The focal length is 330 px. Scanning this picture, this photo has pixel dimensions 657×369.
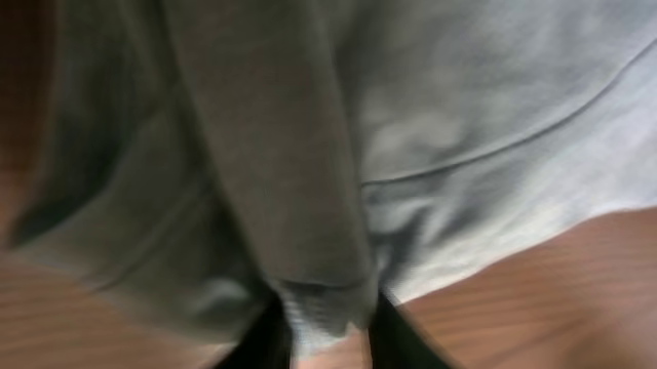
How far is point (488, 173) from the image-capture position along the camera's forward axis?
10.7cm

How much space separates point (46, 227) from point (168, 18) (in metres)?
0.052

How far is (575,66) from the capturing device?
0.100 metres

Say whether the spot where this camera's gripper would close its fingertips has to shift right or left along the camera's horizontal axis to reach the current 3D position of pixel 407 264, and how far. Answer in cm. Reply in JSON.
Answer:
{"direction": "right", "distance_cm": 2.7}

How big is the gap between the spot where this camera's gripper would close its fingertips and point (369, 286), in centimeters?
1.4

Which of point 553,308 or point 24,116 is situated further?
point 553,308

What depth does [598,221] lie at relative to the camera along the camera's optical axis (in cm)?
14.2

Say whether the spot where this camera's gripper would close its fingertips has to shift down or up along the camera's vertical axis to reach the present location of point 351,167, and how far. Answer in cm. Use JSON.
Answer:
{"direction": "up", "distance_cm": 3.8}

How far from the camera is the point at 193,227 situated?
0.084m

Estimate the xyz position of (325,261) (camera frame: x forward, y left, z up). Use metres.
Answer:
(0.095, 0.002, -0.022)

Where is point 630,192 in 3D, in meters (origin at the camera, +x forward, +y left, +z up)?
(0.136, -0.123, -0.003)

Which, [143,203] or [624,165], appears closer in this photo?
[143,203]

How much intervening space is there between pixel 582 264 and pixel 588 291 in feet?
0.090

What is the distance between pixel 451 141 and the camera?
3.88 inches

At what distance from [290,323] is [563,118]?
0.344ft

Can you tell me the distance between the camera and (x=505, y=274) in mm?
139

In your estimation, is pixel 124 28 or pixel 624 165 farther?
pixel 624 165

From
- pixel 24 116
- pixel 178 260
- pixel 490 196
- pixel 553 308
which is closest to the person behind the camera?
pixel 24 116

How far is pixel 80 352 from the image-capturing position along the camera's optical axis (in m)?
0.091

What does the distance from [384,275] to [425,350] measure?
5.2 centimetres

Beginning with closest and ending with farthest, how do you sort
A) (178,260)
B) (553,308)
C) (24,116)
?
(24,116), (178,260), (553,308)

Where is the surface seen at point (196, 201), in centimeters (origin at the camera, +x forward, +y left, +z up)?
(8.1, 3.3, -0.4)

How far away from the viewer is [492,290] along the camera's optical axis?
141mm

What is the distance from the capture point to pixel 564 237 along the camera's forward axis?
0.457 ft

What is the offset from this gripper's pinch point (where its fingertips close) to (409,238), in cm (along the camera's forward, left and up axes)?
(1.3, -2.6, 1.6)

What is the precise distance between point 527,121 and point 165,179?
0.104 m
